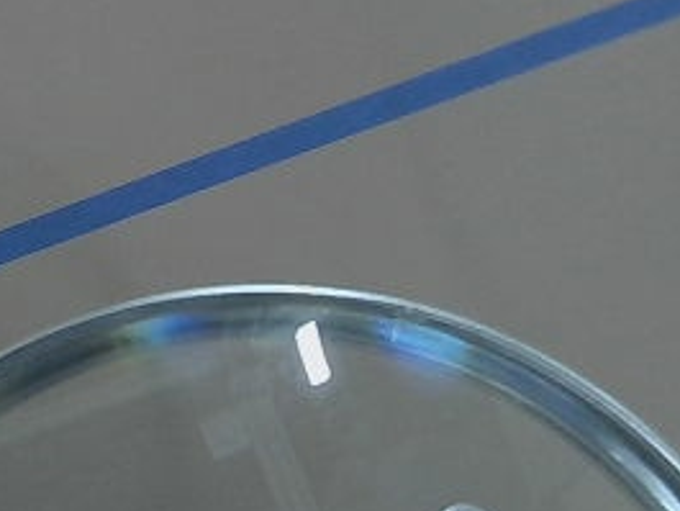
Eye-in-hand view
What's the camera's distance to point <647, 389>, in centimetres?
36.8 cm.
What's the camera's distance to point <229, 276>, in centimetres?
36.3 cm.
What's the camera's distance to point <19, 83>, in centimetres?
36.2 cm.
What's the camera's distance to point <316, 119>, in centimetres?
36.7 cm.
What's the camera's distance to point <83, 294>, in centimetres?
35.9 cm.
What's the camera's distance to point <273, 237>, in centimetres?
36.4 cm.
